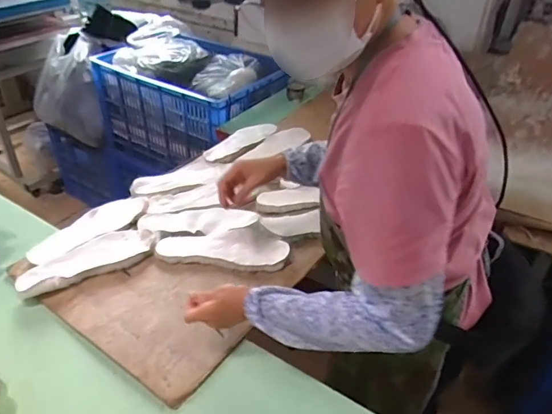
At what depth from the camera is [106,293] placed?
0.819 metres

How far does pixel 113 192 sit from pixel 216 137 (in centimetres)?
79.4

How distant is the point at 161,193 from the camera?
1061 millimetres

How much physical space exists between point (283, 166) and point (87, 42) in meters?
1.291

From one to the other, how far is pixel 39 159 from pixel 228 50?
3.871 ft

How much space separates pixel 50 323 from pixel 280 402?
427 mm

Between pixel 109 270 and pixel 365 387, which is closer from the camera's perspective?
pixel 365 387

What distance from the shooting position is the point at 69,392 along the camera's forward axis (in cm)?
67.6

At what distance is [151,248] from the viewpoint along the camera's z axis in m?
0.898

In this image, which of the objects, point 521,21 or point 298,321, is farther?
point 521,21

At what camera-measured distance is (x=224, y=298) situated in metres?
0.669

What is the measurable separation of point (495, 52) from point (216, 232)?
43.11 inches

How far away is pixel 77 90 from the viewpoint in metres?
1.710

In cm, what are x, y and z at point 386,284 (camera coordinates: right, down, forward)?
(12.8, 8.9, 52.5)

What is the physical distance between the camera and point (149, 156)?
172.0 cm

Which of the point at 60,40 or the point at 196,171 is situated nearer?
the point at 196,171

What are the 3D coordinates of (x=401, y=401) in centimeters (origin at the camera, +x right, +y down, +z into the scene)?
(20.6, 32.2, 74.8)

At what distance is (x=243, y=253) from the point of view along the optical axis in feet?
2.950

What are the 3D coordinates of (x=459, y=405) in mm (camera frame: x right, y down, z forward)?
(523, 566, 1304)

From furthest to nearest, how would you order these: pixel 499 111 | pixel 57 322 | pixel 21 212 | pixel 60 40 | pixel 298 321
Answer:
pixel 60 40 > pixel 499 111 > pixel 21 212 > pixel 57 322 > pixel 298 321

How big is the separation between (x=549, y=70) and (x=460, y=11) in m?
0.325

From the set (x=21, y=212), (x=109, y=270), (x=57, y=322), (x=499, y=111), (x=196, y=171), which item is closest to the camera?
(x=57, y=322)

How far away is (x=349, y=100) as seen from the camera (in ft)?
1.834
